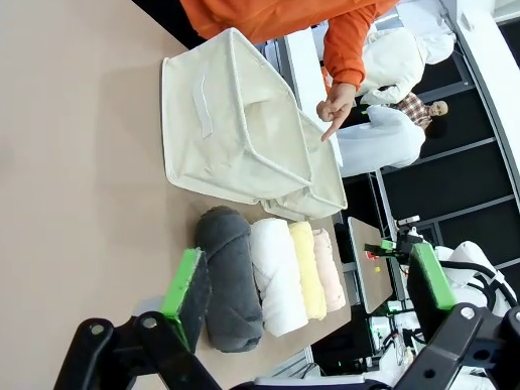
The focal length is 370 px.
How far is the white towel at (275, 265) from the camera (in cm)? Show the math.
Physical span ≈ 20.9 cm
Edge pixels: (267, 218), (287, 333)
Span in pixels = sqrt((287 - 267)^2 + (333 - 218)^2) = 117 px
Distance = focal length * physical span / span in pixels = 370 * 20.9 / 117 = 66.1 cm
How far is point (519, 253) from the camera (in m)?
3.606
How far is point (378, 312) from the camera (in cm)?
216.2
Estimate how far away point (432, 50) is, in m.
2.324
